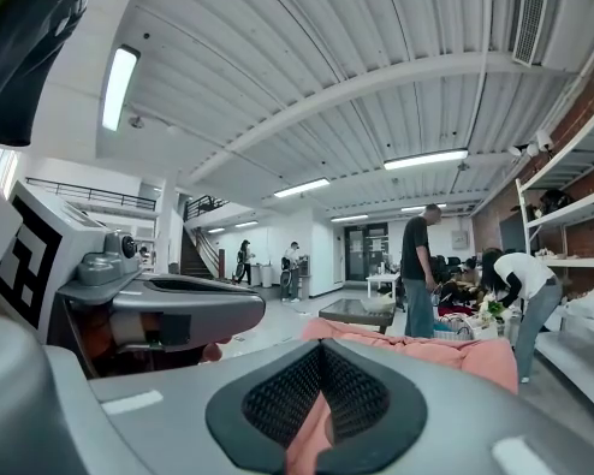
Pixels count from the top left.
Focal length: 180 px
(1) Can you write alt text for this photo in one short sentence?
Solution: A wide-angle gripper view of a large white room with people standing and working among tables and shelves.
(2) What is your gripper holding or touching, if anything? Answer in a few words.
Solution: Pink fabric
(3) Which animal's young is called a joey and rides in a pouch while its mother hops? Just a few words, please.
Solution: A kangaroo
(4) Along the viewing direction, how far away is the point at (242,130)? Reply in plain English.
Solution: The image puts the point at (242,130) at a depth of 245 centimeters.
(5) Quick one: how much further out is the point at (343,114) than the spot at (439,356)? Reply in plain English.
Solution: From the camera, the point at (343,114) is more distant than the spot at (439,356) by 176 centimeters.
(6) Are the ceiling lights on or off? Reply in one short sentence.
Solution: The long ceiling lights are switched on.
